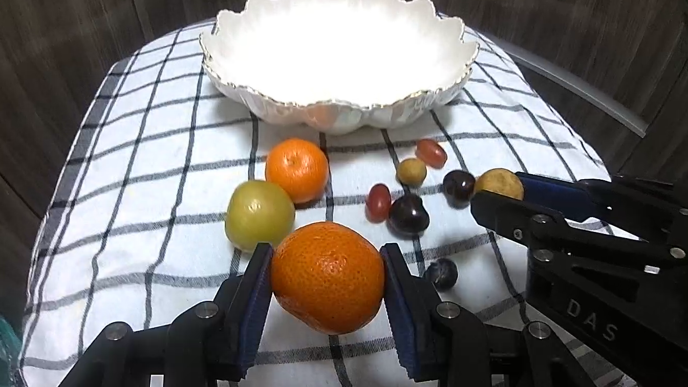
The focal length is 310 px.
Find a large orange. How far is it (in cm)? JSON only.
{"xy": [325, 270], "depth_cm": 9.6}
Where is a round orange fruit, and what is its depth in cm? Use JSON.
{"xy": [297, 163], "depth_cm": 21.9}
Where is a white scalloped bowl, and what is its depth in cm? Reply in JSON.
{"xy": [337, 59], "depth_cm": 36.1}
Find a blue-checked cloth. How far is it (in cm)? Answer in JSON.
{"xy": [132, 244], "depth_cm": 20.6}
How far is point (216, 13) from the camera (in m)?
0.635
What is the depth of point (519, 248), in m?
0.202
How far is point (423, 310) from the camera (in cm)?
7.4
